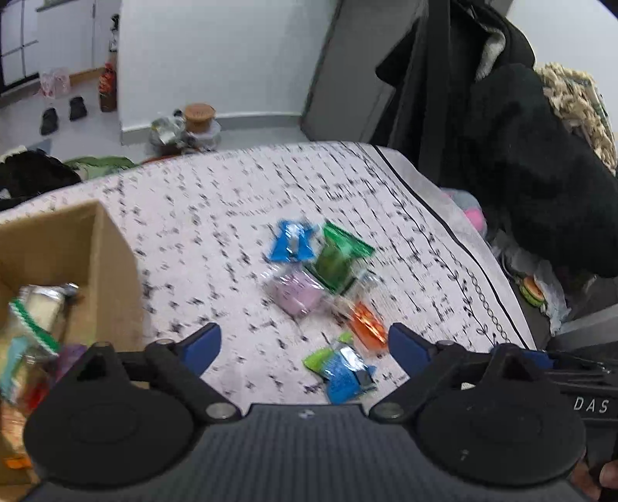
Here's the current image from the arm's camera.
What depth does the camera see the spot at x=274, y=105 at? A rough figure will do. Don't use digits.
One hundred thirty centimetres
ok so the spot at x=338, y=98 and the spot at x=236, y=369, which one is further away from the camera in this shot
The spot at x=338, y=98
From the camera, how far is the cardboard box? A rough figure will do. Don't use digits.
Eighteen centimetres
